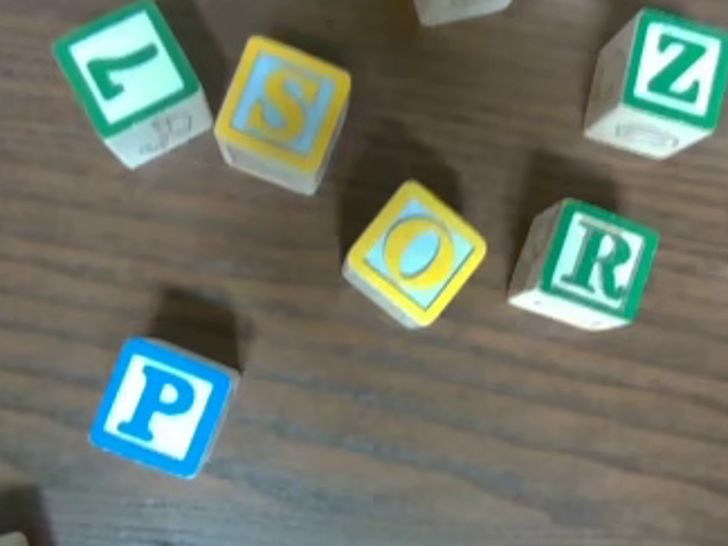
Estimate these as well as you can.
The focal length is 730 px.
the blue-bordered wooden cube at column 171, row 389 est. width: 30 mm
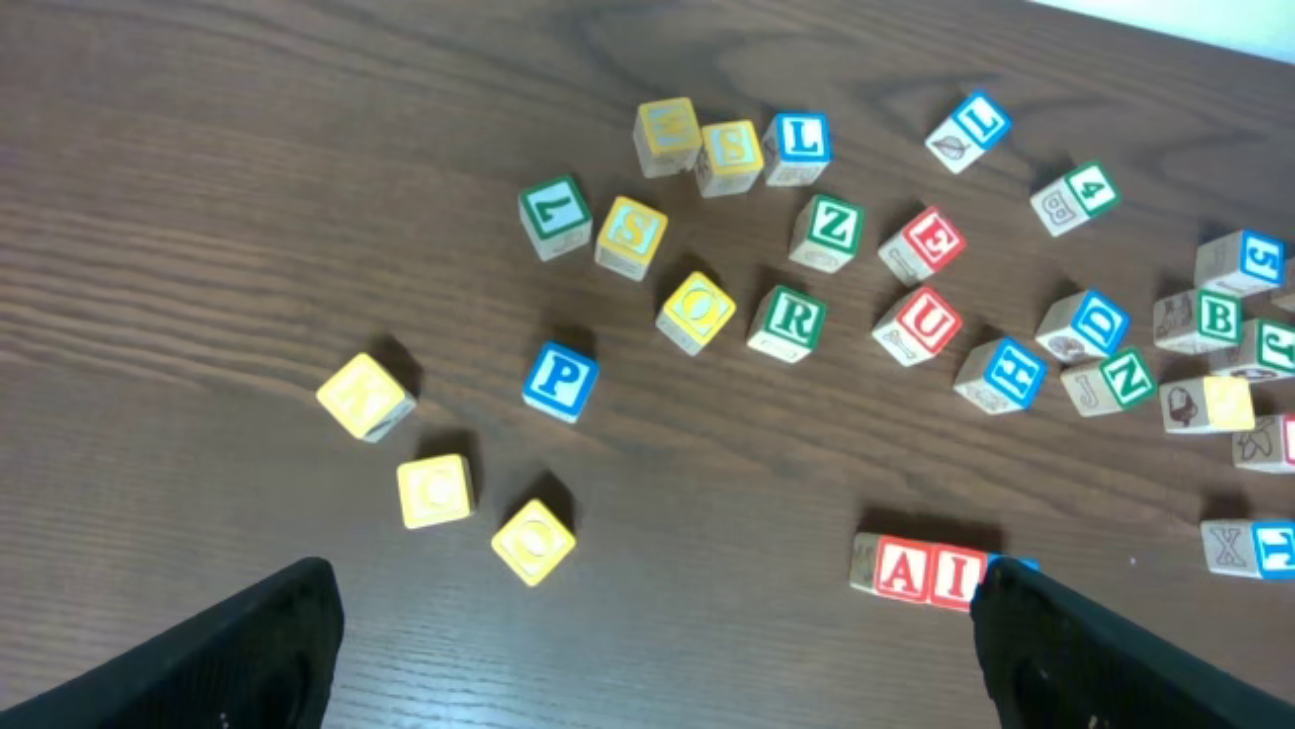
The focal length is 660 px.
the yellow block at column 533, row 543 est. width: 31 mm
